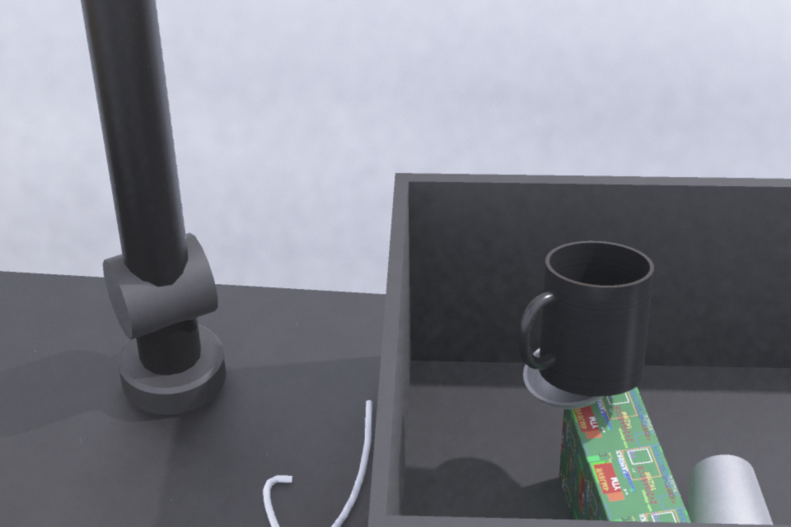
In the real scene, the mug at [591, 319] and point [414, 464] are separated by 26 cm, point to point.
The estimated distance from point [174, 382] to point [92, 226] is 54 cm.
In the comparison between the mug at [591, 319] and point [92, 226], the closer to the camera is the mug at [591, 319].
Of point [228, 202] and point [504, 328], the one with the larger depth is point [228, 202].
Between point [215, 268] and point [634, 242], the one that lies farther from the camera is point [215, 268].
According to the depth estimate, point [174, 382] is 147 cm from the camera.
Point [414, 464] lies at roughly 143 cm from the camera.
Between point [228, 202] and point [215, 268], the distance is 11 cm.
